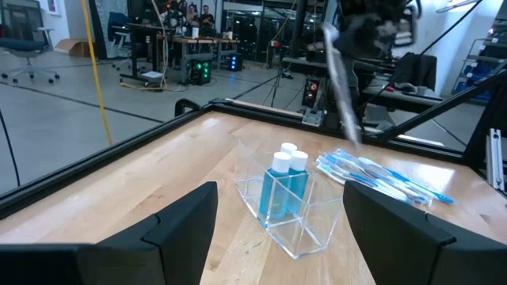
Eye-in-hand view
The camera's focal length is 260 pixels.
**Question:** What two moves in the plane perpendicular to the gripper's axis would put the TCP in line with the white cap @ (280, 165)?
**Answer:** The gripper should go 21 millimeters right and 81 millimeters down.

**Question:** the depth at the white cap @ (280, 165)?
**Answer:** 327 millimeters from the camera.

